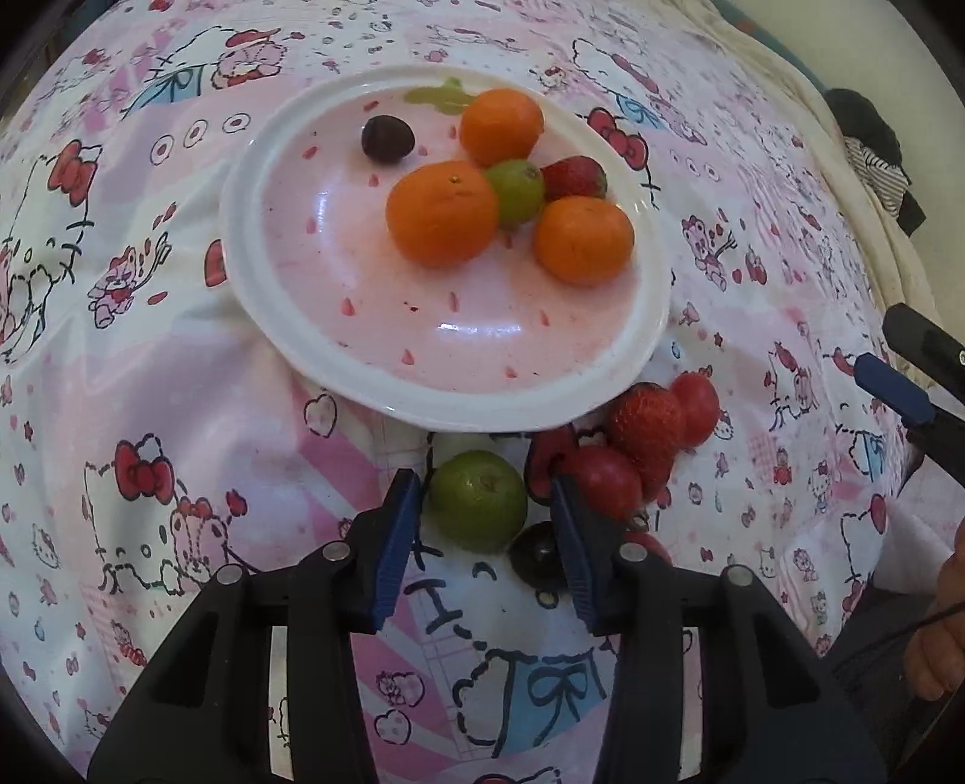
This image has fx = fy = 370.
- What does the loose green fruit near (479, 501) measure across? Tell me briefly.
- Around 33 mm across.
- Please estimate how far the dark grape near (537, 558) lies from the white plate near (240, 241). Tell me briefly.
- ~145 mm
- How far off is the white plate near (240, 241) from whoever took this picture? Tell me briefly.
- Close to 99 mm.
